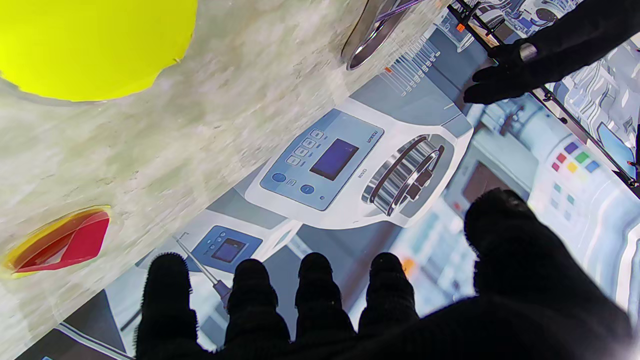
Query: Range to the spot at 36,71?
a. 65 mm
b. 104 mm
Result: b
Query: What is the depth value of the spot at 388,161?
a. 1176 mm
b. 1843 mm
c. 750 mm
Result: c
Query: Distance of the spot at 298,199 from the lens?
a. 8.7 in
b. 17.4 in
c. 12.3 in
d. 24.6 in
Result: d
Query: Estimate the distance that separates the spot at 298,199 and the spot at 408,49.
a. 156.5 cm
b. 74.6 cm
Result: b
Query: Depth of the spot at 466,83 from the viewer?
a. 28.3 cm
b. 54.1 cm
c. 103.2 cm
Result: c
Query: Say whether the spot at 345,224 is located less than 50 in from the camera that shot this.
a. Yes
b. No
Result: a
